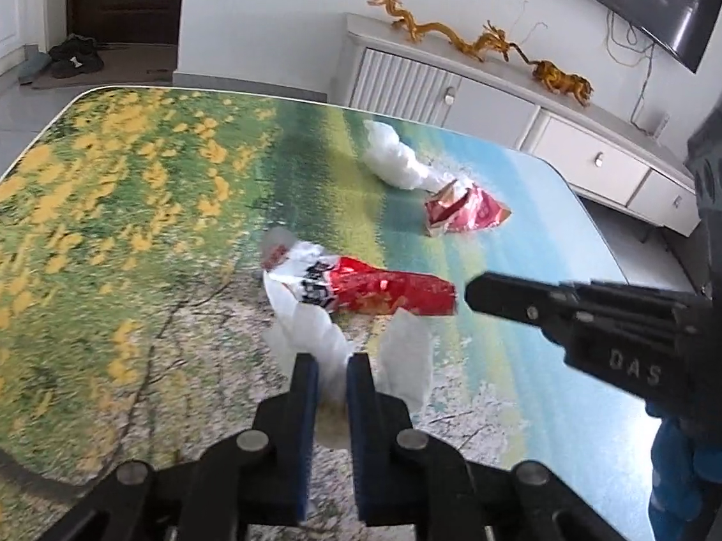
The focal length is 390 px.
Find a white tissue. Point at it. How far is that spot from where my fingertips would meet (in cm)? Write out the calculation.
Where the fingertips would meet: pixel (332, 363), depth ≈ 13.1 cm
White tissue: pixel (389, 158), depth ≈ 29.9 cm
Forward = object depth - fingertip depth = 29.9 - 13.1 = 16.8 cm
Right of the fingertips ≈ 4.4 cm
Down from the fingertips ≈ -11.6 cm
Straight-line distance = √(forward² + right² + down²) = √(16.8² + 4.4² + (-11.6)²) = 20.9 cm
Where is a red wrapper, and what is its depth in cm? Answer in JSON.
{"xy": [449, 213], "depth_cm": 27.5}
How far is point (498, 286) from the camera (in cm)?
16.7
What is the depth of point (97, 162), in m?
0.266
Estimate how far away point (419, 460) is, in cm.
6.9
